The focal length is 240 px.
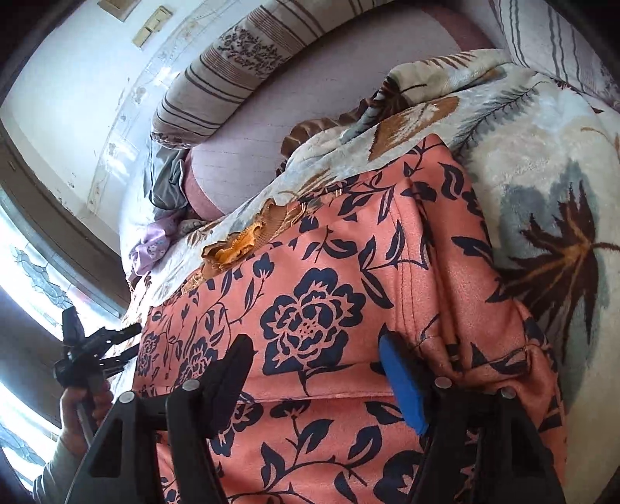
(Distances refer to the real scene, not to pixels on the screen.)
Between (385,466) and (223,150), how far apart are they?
1.766ft

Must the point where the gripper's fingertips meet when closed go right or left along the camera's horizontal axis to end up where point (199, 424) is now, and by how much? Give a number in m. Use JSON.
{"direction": "left", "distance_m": 0.038}

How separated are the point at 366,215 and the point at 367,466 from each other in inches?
5.90

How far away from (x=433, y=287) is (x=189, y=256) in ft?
1.71

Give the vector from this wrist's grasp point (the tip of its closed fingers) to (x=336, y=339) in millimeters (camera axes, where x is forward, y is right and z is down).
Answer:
(-4, 11, 0)

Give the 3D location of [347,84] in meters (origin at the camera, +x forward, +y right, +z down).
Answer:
(0.302, 0.054, -0.313)

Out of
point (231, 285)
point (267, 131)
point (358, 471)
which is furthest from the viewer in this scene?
point (267, 131)

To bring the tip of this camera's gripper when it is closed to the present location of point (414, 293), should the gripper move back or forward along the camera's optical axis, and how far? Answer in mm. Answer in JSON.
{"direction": "back", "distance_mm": 21}

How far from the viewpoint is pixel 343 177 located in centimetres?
25.2

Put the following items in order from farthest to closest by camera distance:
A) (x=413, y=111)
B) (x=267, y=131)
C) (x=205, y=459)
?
1. (x=267, y=131)
2. (x=413, y=111)
3. (x=205, y=459)

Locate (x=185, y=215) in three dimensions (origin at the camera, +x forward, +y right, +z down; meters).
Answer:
(0.589, -0.365, -0.162)

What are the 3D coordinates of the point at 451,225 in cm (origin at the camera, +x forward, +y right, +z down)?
(11.2, 7.4, -2.6)

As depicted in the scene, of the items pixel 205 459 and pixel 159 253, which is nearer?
pixel 205 459

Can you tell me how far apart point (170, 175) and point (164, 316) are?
413mm

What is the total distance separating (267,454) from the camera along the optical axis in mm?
107

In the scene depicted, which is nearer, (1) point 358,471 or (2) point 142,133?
(1) point 358,471

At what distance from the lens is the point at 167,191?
51.6 cm

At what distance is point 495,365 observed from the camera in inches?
2.61

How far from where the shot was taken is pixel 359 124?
0.29 metres

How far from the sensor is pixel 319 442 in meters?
0.10

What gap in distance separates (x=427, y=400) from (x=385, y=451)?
36 millimetres

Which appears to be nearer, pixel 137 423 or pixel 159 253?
pixel 137 423

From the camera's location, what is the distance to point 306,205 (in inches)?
9.32

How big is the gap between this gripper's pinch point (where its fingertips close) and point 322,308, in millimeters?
21

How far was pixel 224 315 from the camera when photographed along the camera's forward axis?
20.9 cm

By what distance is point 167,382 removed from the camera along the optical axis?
20.4cm

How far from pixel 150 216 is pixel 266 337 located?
62.3 centimetres
